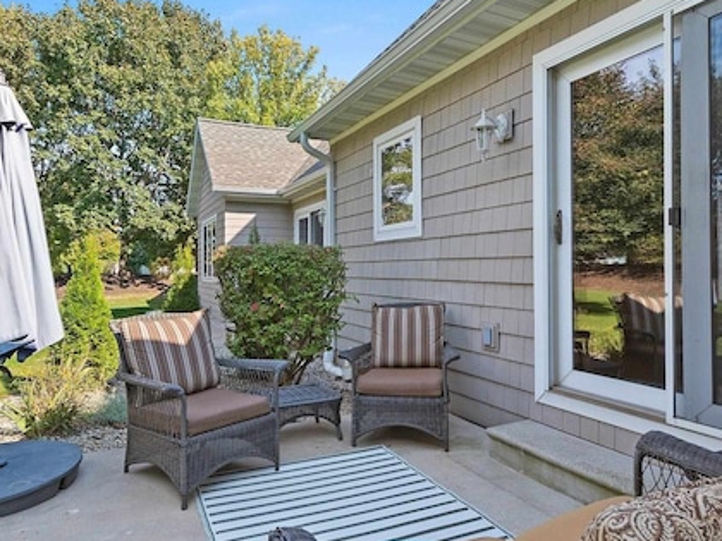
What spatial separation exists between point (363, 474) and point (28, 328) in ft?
7.35

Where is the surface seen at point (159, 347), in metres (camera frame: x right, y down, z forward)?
(-1.35, 0.52, 3.76)

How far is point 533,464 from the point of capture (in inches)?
138

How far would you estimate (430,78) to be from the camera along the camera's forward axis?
5439 mm

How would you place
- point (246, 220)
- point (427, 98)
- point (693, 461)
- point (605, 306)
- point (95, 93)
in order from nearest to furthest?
point (693, 461) < point (605, 306) < point (427, 98) < point (246, 220) < point (95, 93)

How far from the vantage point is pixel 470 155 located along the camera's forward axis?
4.89m

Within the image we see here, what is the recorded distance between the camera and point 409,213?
5911 mm

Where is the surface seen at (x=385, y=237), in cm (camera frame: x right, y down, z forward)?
(28, -36, 636)

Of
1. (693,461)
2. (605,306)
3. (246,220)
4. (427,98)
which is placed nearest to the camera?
(693,461)

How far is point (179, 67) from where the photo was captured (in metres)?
23.4

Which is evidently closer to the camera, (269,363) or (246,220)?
(269,363)

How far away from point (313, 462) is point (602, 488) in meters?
1.93

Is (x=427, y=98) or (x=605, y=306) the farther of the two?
(x=427, y=98)

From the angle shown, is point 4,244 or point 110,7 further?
point 110,7

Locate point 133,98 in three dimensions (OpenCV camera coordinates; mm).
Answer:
(-8531, -6426, 21460)

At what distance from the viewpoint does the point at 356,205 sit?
7131mm

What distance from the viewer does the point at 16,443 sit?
399 centimetres

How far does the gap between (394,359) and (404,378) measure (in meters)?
0.42

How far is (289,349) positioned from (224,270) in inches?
41.3

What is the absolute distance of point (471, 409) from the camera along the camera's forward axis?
16.0 ft

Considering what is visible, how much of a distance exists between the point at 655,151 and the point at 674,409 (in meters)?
1.48

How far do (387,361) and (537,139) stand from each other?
82.4 inches

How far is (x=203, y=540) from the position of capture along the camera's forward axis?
2.84 metres
